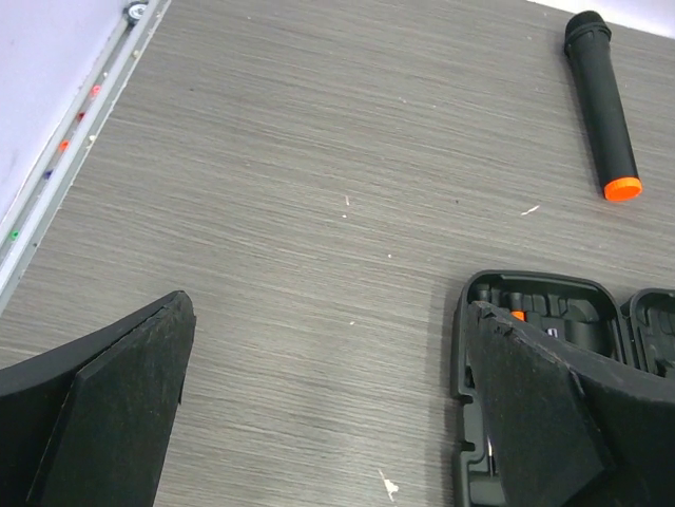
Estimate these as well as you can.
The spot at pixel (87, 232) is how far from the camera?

approximately 386 mm

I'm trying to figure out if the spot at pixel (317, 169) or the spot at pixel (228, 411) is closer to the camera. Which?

the spot at pixel (228, 411)

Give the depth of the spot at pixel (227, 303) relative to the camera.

approximately 377 mm

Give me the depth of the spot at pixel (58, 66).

approximately 455 mm

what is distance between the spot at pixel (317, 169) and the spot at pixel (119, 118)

approximately 197 mm

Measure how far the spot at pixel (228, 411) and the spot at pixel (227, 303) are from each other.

approximately 85 mm

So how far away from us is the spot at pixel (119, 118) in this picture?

approximately 438 mm

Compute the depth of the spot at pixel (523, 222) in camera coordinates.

approximately 448 mm

